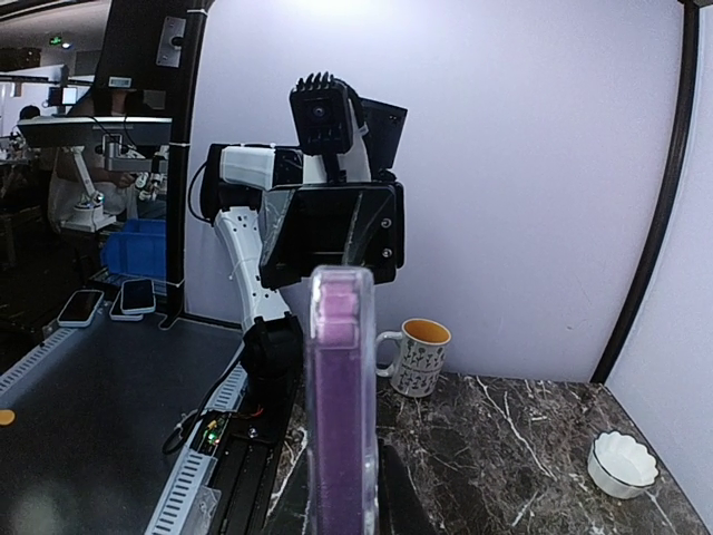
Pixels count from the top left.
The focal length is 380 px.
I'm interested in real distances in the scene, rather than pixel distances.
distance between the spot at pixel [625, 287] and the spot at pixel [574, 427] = 360 millimeters
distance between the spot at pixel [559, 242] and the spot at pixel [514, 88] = 319 millimeters
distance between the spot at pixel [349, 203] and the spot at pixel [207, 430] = 412 millimeters
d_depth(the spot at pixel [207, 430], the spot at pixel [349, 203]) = 233 millimeters
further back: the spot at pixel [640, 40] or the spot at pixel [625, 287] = the spot at pixel [625, 287]
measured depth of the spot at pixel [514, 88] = 597 millimeters
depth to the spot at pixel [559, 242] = 696 millimeters
